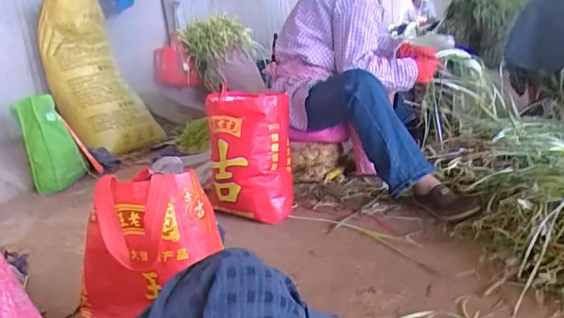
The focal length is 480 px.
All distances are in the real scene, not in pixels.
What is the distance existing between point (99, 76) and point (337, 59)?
1.25 meters

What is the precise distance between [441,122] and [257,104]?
790 millimetres

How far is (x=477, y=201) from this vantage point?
1293mm

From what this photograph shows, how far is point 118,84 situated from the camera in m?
2.21

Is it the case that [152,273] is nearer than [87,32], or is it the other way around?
[152,273]

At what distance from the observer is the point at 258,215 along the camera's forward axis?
1.46 metres

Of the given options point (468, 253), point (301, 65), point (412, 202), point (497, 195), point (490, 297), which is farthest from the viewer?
point (301, 65)

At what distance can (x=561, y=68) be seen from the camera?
1.96 metres

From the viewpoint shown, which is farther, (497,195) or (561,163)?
(561,163)

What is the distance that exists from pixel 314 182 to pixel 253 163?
38.6cm

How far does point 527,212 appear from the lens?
42.71 inches

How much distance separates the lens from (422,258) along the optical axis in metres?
1.15

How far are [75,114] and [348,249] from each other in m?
1.66

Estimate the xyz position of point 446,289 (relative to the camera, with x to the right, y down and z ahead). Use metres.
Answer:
(0.355, 0.281, 1.026)

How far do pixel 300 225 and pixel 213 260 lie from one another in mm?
1025

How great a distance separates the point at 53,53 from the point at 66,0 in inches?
10.40

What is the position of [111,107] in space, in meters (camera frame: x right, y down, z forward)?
(-0.808, -0.242, 2.253)

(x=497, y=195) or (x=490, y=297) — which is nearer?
(x=490, y=297)

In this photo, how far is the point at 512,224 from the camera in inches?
45.06

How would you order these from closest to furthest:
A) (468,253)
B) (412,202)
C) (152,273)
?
1. (152,273)
2. (468,253)
3. (412,202)

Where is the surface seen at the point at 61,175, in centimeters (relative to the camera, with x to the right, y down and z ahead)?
(-90.7, 6.7, 196.0)

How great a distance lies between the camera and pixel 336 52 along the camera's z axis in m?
1.47

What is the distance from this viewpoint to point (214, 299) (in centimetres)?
39.9
